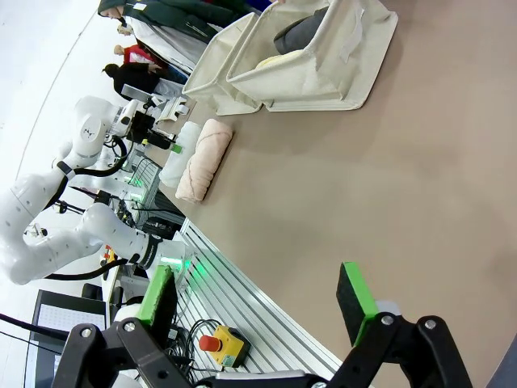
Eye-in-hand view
Need the closer of the dark grey towel near (293, 38) and the red button near (208, 343) to the camera. Answer in JSON.
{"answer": "dark grey towel"}
What's the physical length of the pale yellow towel near (216, 135) in centimeters? Answer in JSON.
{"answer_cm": 20.9}
